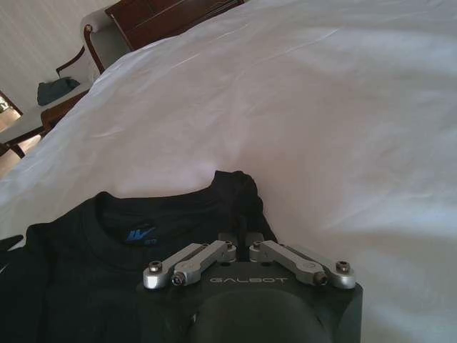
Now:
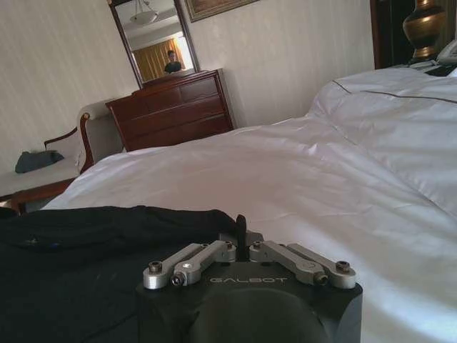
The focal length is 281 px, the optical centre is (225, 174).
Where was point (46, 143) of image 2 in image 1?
[58, 70]
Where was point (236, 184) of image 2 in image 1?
[267, 31]
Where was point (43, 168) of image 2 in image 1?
[62, 96]
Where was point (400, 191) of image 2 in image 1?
out of view
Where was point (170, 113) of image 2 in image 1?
[176, 9]
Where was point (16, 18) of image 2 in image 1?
out of view
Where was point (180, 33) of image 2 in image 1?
out of view
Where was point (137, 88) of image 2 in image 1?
out of view
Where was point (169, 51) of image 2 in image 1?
out of view
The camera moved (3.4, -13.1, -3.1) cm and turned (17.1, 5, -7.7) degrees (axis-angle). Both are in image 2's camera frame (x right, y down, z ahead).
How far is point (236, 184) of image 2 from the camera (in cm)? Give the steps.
In image 1: (267, 31)
Lens distortion: small
Without the rotation = (267, 31) rotated by (-17.1, -5, 7.7) degrees = (251, 130)
Shift in y = 130 - 184 = -54 px
Pixels from centre = 130 - 174 = -44 px
Depth = (focal length × move down - pixels from centre × move ahead) / shift = (281 × (-13.1) - (-44) × (-3.1)) / (-54) = (-3681.1 - 136.4) / (-54) = -3817.5 / (-54) = 70.7 cm
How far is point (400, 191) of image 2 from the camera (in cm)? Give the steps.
In image 1: out of view, so can't triangulate
Estimated depth ≈ 49.9 cm
